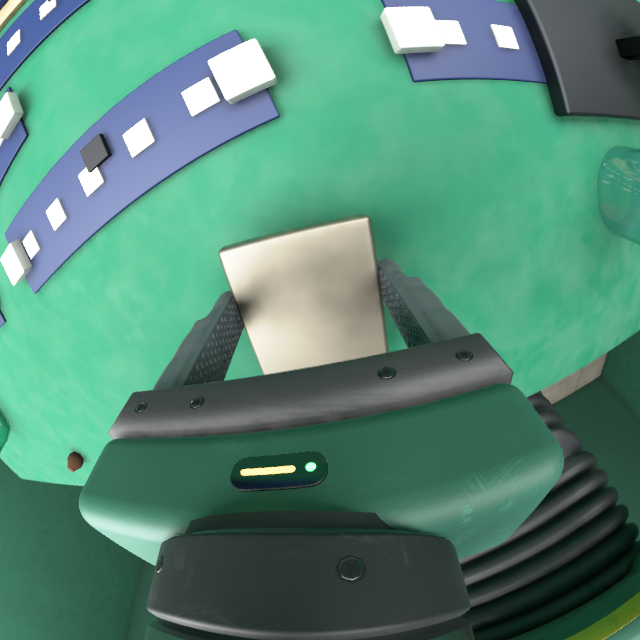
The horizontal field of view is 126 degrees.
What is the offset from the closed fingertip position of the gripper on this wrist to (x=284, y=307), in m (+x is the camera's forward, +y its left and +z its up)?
(-0.009, 0.014, -0.010)

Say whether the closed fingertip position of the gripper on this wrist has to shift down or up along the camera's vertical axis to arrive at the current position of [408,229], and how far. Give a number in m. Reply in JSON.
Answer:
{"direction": "up", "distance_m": 0.049}

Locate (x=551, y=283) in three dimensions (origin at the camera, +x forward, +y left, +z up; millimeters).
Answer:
(226, -232, 37)

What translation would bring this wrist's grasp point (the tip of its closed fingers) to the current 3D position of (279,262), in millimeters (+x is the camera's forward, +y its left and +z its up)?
(-22, 15, 15)

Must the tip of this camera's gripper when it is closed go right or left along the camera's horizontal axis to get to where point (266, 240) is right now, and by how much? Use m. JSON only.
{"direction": "left", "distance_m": 0.022}

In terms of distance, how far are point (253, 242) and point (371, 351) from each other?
0.340ft

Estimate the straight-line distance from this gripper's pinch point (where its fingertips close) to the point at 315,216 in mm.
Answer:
56

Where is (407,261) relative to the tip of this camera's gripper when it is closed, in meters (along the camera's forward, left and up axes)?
(0.030, -0.075, 0.027)

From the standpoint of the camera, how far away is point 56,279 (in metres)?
0.202

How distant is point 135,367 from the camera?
254 mm

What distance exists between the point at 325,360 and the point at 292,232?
0.088 metres

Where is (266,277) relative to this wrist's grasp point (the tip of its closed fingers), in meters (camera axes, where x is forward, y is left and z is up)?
(-0.018, 0.024, 0.007)

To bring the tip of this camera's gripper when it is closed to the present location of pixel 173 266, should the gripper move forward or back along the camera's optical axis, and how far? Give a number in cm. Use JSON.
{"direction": "forward", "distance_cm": 2.3}

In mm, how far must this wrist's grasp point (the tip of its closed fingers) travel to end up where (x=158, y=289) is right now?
131

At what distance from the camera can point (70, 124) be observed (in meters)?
0.138

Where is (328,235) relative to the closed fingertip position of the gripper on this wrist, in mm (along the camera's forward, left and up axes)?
(-29, -12, 29)

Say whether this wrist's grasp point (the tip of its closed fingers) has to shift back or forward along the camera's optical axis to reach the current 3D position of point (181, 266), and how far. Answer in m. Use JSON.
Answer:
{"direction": "forward", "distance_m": 0.023}

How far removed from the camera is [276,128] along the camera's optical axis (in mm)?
165

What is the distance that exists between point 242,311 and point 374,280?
83 millimetres

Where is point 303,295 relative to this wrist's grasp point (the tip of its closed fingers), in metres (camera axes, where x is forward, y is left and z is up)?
(-0.012, 0.002, -0.003)
